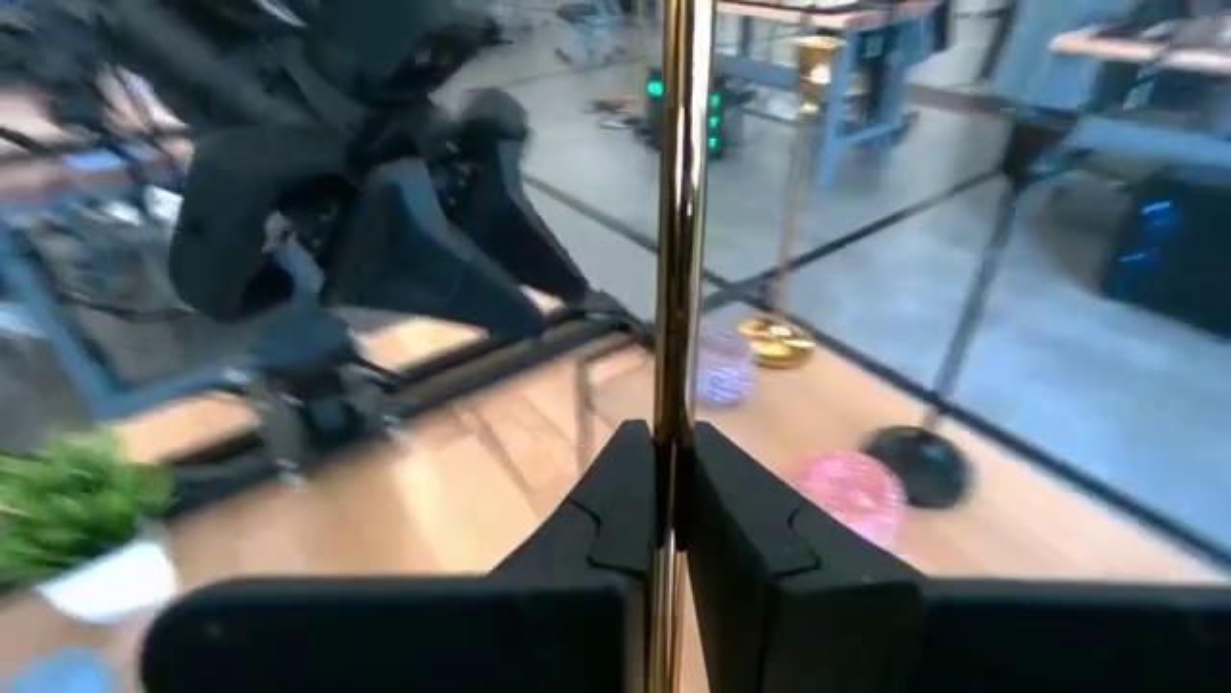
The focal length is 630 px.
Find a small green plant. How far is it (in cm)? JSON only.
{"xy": [83, 499], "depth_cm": 44.6}
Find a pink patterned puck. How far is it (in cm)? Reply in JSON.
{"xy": [853, 487], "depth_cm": 35.9}
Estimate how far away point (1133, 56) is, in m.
2.229
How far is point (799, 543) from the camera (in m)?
0.065
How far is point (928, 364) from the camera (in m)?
2.073
